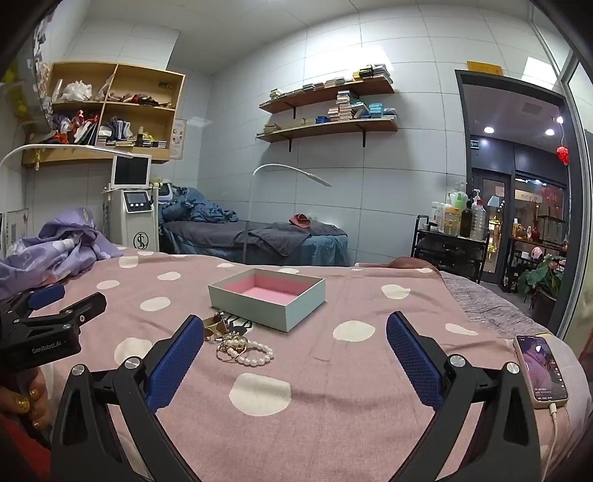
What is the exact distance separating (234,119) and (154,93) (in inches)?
41.15

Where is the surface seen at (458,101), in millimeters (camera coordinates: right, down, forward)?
(1081, -986, 979)

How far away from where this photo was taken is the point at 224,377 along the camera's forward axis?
0.236 metres

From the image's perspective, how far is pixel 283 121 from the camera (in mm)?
1886

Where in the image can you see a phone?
(541, 371)

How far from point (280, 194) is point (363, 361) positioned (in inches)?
73.73

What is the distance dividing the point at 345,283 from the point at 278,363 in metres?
0.323

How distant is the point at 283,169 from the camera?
6.416 feet

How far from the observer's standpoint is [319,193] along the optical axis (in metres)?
1.762

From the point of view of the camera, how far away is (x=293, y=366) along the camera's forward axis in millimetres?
264

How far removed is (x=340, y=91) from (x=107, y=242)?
5.449 ft

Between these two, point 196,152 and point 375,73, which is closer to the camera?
point 375,73

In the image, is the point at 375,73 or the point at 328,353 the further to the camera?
the point at 375,73

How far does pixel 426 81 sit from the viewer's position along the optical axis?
107.8 cm

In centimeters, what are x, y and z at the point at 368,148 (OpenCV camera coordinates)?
(51.6, -72.7, 146.1)

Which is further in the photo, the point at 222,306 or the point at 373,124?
the point at 373,124

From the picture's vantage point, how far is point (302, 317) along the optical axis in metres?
0.395

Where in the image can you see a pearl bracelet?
(255, 354)

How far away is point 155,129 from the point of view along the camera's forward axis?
160.2 centimetres
